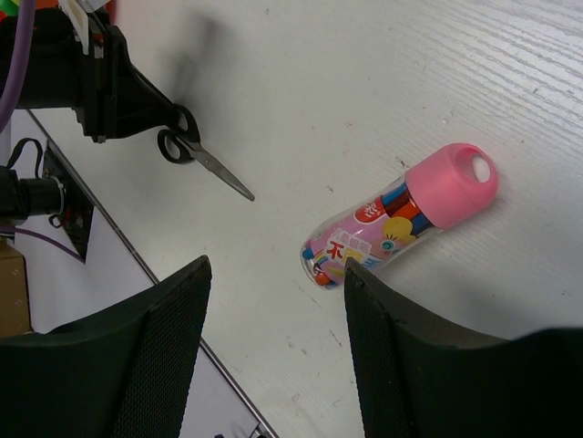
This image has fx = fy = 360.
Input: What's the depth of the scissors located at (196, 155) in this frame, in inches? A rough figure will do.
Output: 15 inches
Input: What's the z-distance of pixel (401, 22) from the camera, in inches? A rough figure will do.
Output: 9 inches
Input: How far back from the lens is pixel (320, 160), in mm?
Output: 290 millimetres
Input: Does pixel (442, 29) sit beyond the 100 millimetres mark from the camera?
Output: Yes
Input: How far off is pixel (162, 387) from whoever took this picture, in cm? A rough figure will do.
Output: 9 centimetres
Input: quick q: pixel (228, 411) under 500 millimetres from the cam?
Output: Yes
